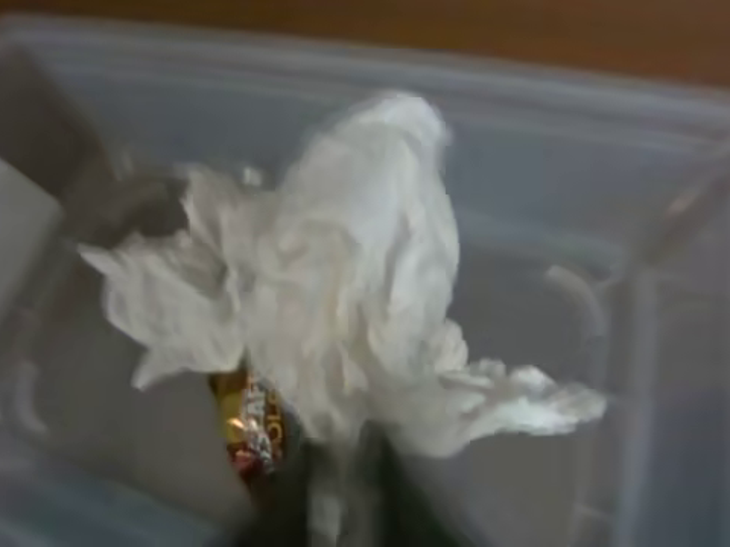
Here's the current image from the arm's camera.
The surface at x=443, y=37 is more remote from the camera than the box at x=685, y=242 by 0.14m.
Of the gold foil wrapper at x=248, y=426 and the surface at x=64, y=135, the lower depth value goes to the gold foil wrapper at x=248, y=426.
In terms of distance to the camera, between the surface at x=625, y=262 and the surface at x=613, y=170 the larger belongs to the surface at x=625, y=262.
